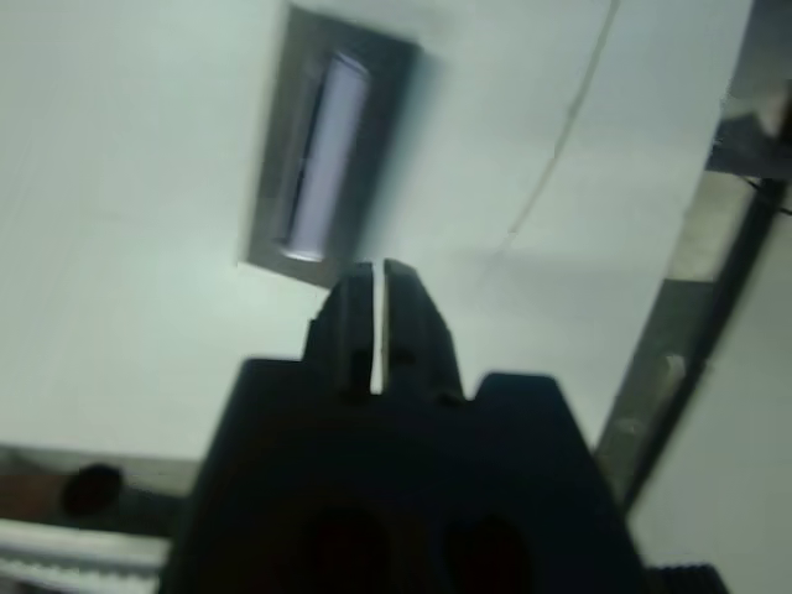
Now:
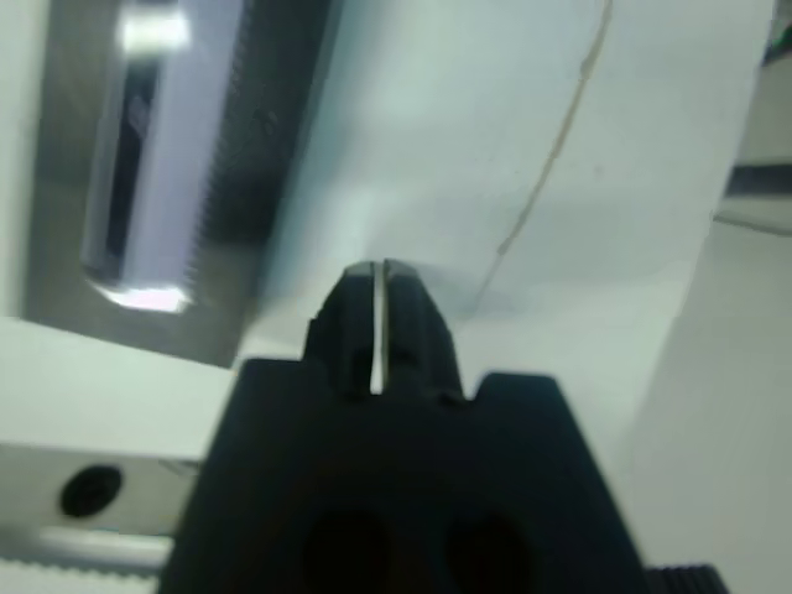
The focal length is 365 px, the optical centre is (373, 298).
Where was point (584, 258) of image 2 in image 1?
[581, 233]
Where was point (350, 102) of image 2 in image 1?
[410, 132]
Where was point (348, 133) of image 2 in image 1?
[408, 151]
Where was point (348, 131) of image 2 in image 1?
[408, 150]
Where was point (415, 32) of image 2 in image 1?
[451, 87]
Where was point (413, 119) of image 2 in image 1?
[450, 140]
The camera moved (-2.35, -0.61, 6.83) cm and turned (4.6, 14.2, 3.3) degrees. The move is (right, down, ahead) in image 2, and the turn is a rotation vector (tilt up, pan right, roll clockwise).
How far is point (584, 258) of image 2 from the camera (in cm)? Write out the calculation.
Match in image 1: (581, 233)
Lens distortion: small
With the camera's turn undone = (581, 233) rotated by (-4.6, -14.2, -3.3) degrees = (470, 260)
Disparity in x = 470 − 584 = -114 px
Pixels from centre = 470 − 373 = 97 px
Depth = (focal length × move right − pixels from centre × move ahead) / disparity = (365 × (-2.35) − 97 × 6.83) / (-114) = (-857.75 − 662.51) / (-114) = -1520.26 / (-114) = 13.3 cm
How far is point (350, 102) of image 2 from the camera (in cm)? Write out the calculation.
Match in image 1: (410, 132)
Lens distortion: small
With the camera's turn undone = (410, 132) rotated by (-4.6, -14.2, -3.3) degrees = (311, 166)
Disparity in y = 166 − 102 = 64 px
Pixels from centre = 166 − 298 = -132 px
Depth = (focal length × move down − pixels from centre × move ahead) / disparity = (365 × (-0.61) − (-132) × 6.83) / 64 = (-222.65 − (-901.56)) / 64 = 678.91 / 64 = 10.6 cm
